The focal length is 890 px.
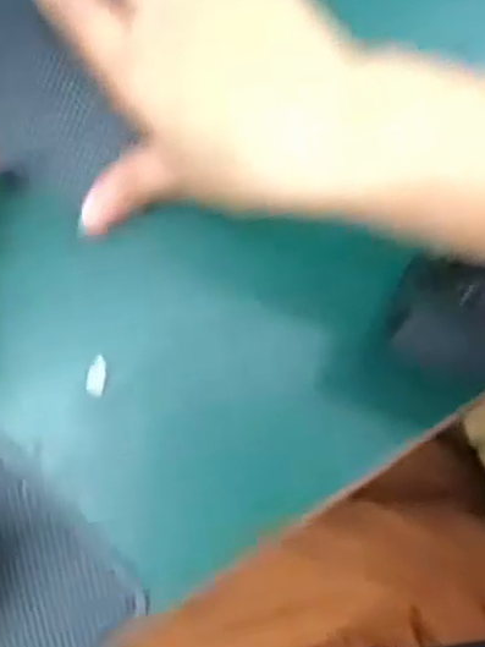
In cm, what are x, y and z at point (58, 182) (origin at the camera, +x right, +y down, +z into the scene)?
(-8.1, -6.1, 38.0)

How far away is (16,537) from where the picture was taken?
34.0 cm

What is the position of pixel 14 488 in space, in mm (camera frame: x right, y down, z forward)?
(-89, 64, 340)

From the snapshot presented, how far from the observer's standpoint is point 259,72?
0.289 metres

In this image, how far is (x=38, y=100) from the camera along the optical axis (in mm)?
376

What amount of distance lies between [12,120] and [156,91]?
0.105 metres

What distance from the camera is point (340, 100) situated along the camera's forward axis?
28.7 centimetres

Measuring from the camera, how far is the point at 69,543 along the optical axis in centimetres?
34.0

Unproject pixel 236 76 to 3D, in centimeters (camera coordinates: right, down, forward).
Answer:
(-0.2, -8.1, 29.0)

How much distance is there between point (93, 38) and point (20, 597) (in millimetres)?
212

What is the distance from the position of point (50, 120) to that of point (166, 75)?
0.341 ft

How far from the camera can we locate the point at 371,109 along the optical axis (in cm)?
28.5

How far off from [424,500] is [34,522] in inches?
8.41

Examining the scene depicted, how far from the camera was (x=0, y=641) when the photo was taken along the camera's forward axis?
1.109ft

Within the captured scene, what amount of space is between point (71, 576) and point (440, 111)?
0.705 feet

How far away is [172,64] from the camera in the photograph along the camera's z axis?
29.0 centimetres

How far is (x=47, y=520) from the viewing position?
34.1 centimetres
